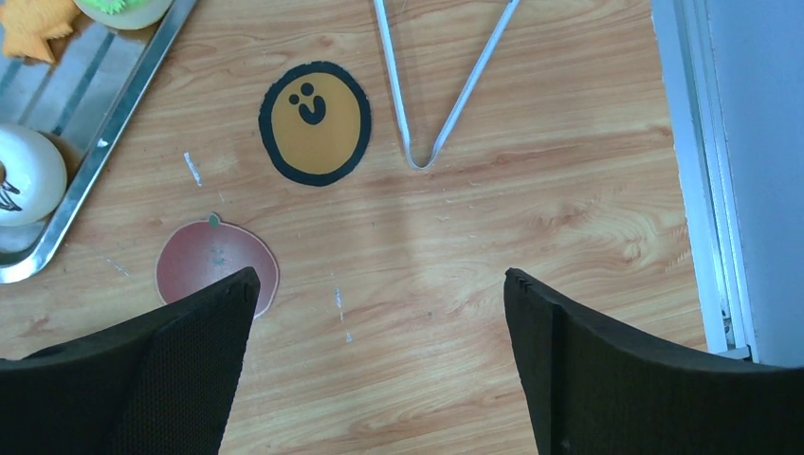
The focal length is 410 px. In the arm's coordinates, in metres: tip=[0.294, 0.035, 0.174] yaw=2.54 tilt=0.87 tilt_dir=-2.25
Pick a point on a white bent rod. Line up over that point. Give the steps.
White bent rod: pixel (395, 85)
Going straight down, the gripper lands at: (372, 249)
Gap right in the picture ≈ 0.017 m
Gap up in the picture ≈ 0.120 m
Picture right, in the arm's axes = (cos(yaw), sin(yaw)) = (cos(2.54), sin(2.54)) = (-0.824, 0.566)
Picture up, in the arm's axes = (-sin(yaw), cos(yaw)) = (-0.566, -0.824)
Move = gap right * picture right + gap up * picture up = 0.017 * (-0.824, 0.566) + 0.120 * (-0.566, -0.824) = (-0.082, -0.089) m
Target = tip + move = (0.294, 0.035) + (-0.082, -0.089) = (0.212, -0.054) m
Distance to move = sqrt((-0.082)^2 + (-0.089)^2) = 0.121 m
Lined up before moving (within 0.02 m)? 0.121 >= 0.02, so no
